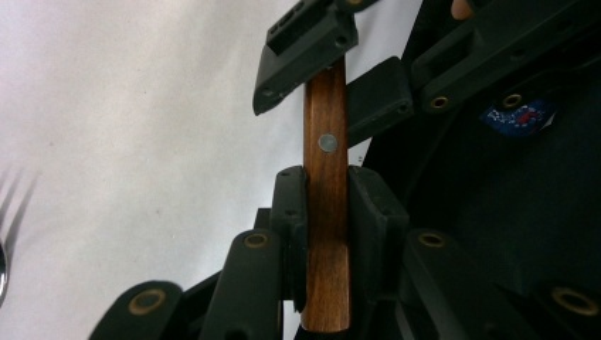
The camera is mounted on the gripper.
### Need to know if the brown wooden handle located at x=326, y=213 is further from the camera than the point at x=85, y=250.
no

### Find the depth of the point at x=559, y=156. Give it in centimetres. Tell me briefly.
The depth at the point at x=559, y=156 is 18.4 cm.

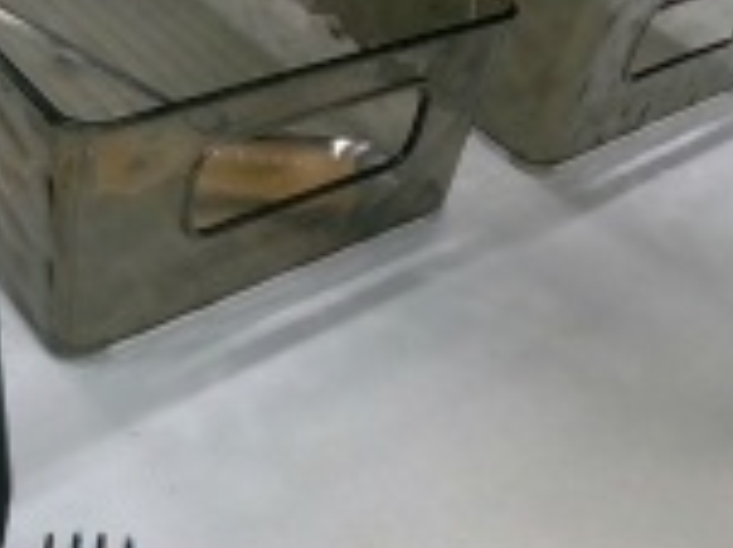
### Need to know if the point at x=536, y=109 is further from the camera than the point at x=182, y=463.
yes

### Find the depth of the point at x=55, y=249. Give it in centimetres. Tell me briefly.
The depth at the point at x=55, y=249 is 25.3 cm.

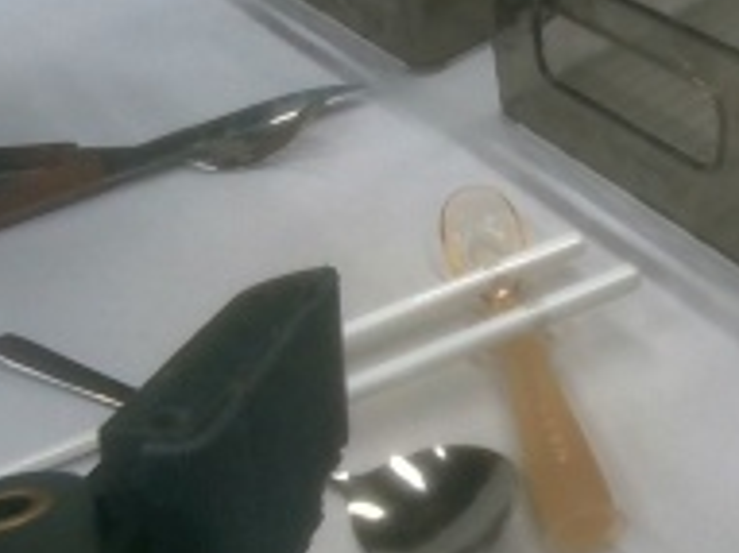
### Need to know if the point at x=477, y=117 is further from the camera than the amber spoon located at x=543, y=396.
yes

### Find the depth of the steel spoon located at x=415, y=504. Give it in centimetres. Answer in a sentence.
The depth at the steel spoon located at x=415, y=504 is 20.0 cm.

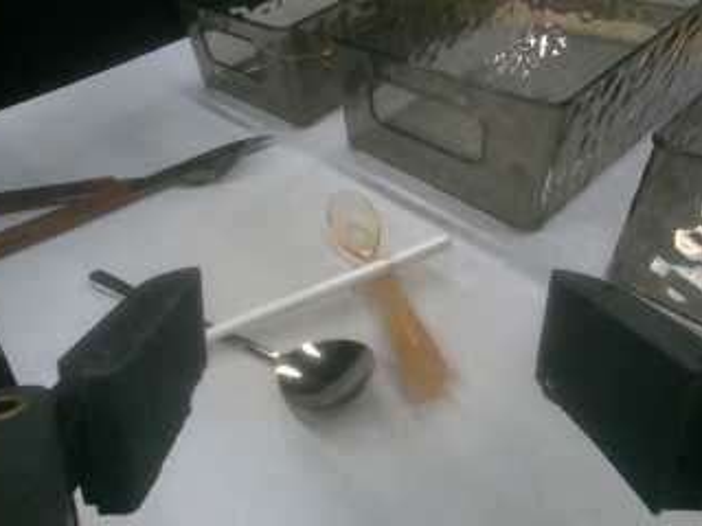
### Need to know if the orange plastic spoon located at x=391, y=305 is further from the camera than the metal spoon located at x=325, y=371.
yes

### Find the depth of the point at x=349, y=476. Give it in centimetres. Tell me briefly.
The depth at the point at x=349, y=476 is 18.2 cm.

